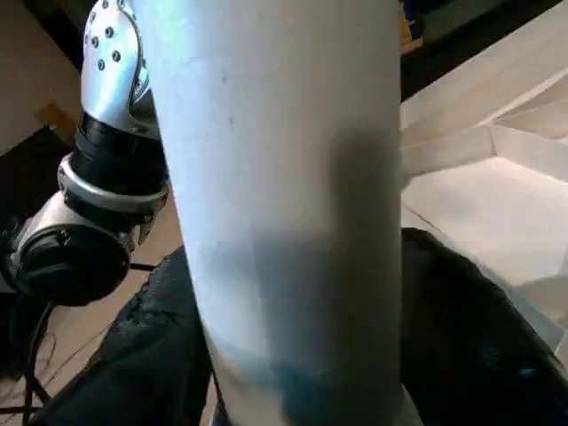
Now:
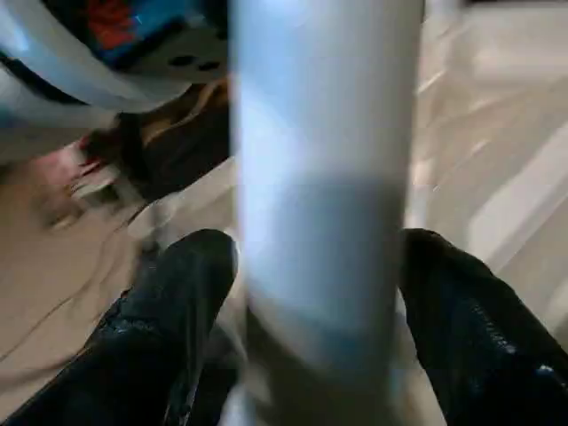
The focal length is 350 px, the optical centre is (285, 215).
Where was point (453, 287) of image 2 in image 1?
on the gripper
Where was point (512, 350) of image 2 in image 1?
on the gripper
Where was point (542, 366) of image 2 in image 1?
on the gripper
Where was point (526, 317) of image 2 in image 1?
on the gripper
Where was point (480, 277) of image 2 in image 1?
on the gripper
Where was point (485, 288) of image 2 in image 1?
on the gripper
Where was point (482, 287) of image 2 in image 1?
on the gripper
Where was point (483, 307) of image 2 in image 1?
on the gripper
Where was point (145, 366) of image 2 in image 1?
on the gripper
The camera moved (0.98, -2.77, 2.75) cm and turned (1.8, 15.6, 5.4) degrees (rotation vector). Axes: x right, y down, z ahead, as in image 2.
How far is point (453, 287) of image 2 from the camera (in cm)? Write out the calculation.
Same point in image 1: it moves with the camera, so can't triangulate
Estimated depth ≈ 7.4 cm
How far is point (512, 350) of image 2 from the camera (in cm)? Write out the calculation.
Same point in image 1: it moves with the camera, so can't triangulate
Estimated depth ≈ 5.8 cm
